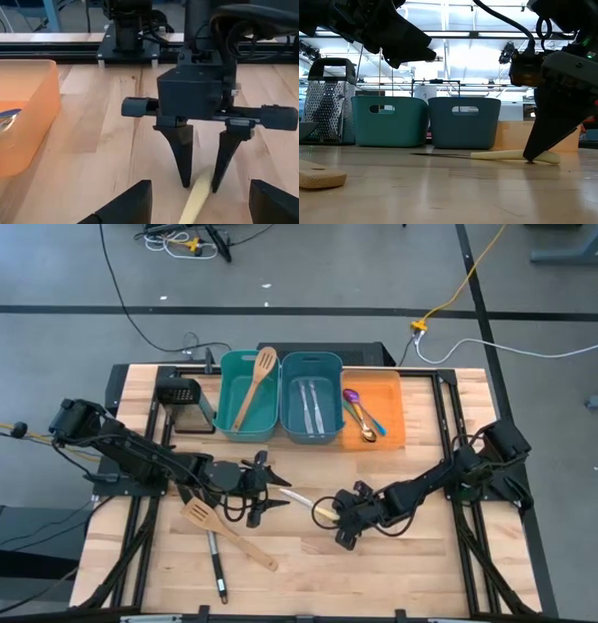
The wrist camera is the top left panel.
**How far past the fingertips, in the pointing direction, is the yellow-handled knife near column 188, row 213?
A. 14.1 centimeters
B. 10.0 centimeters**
A

